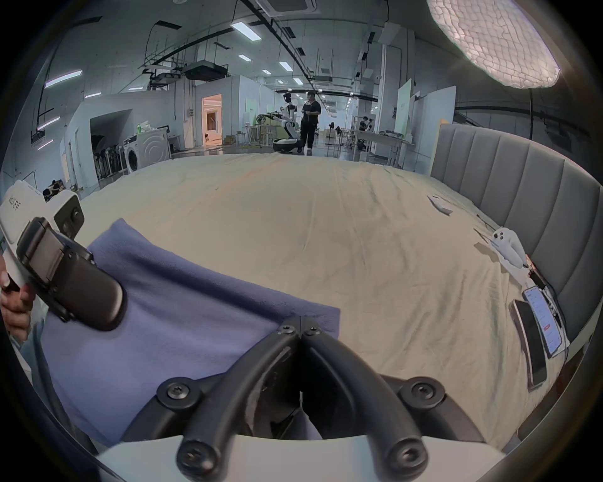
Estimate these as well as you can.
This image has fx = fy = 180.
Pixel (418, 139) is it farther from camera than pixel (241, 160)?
yes
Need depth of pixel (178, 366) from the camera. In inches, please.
approximately 4.0 inches
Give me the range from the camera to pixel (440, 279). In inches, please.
approximately 7.7 inches
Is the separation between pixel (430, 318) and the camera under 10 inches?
yes
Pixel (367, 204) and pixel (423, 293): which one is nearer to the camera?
pixel (423, 293)
